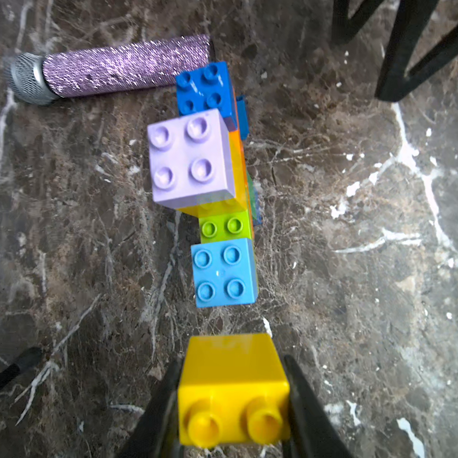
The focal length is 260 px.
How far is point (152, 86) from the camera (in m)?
0.284
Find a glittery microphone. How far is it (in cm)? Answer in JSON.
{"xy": [139, 65], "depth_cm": 25.8}
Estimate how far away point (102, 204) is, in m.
0.292
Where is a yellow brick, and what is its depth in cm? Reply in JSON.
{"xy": [233, 387], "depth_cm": 7.1}
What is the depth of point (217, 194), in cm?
10.6
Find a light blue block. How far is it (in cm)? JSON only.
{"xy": [225, 275], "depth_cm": 13.4}
